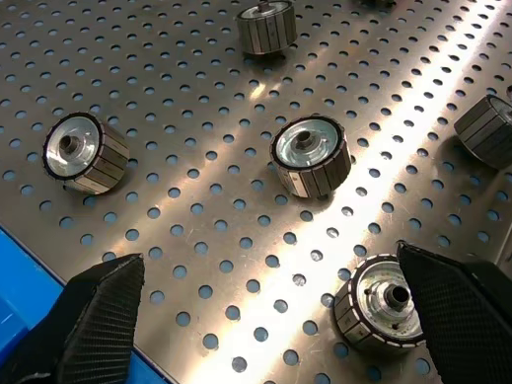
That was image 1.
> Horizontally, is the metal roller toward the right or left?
left
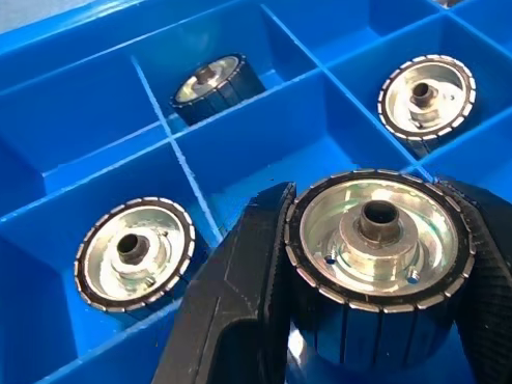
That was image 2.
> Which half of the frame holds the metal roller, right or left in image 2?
right
